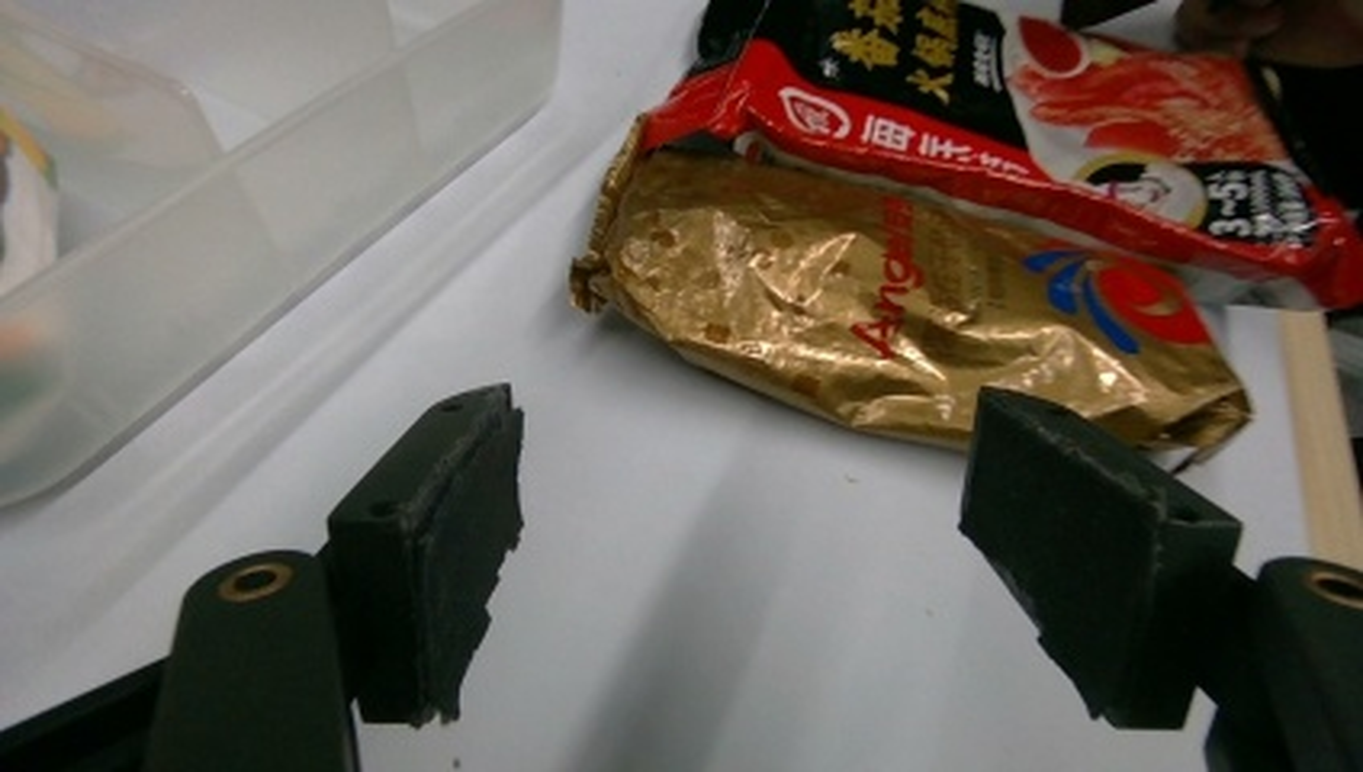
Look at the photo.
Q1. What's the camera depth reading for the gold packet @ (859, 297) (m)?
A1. 0.18 m.

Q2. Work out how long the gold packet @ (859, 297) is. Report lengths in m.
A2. 0.17 m.

